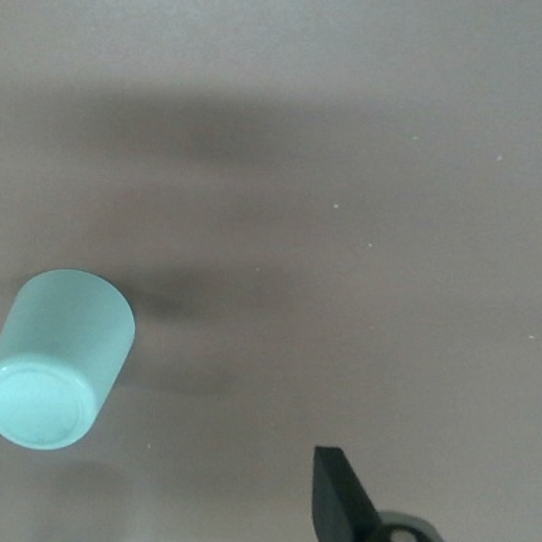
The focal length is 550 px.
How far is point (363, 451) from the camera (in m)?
0.374
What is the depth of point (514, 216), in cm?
31.0
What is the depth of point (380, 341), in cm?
34.1
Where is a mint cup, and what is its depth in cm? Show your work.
Location: (68, 331)
Edges: (20, 445), (93, 275)
Apparent size = √((93 − 20)² + (445 − 275)²) = 185 px
Real size ≈ 10.0 cm
Distance from the camera = focal length × real size ÷ apparent size = 550 × 10.0 ÷ 185 = 29.7 cm
